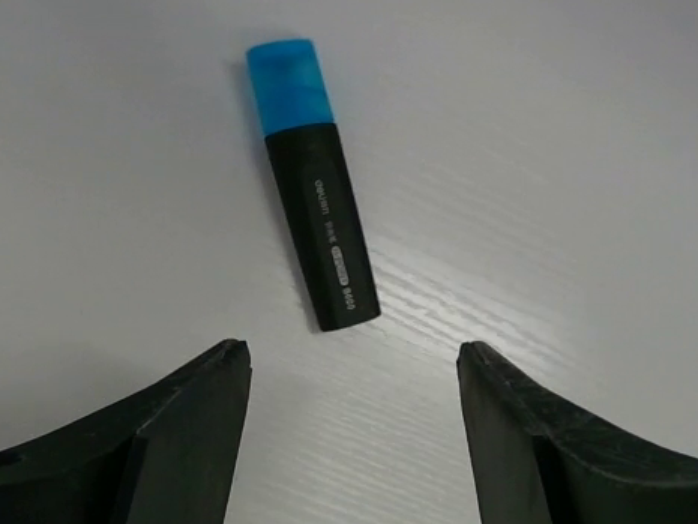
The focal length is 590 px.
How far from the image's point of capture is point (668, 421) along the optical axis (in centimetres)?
25.5

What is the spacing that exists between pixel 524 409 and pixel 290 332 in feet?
0.423

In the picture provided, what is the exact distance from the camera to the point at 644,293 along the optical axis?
260 millimetres

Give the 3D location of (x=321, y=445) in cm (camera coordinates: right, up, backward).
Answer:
(-1.0, -6.6, -21.0)

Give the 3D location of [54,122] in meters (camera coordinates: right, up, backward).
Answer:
(-0.098, 0.046, -0.200)

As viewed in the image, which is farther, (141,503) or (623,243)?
(623,243)

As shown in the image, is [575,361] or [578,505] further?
[575,361]

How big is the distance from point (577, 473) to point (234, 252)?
16.4cm

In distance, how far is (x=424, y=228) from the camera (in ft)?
0.765

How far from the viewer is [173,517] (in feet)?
0.315

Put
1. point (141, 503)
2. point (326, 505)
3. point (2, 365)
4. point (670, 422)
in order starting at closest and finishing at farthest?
point (141, 503) → point (2, 365) → point (326, 505) → point (670, 422)

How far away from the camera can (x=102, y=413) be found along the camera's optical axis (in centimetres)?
9.7

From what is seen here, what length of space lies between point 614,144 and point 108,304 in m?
0.224

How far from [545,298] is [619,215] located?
0.056m

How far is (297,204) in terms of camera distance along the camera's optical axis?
208 millimetres

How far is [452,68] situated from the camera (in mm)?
247

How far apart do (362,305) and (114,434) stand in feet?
0.424

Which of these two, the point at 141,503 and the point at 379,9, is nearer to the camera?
the point at 141,503

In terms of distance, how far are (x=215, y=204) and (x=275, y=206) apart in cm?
2.1

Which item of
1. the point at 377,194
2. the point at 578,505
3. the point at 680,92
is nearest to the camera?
the point at 578,505

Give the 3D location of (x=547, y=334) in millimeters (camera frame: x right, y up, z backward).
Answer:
(84, -30, -243)

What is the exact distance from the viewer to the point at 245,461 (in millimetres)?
202

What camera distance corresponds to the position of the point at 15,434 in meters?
0.184
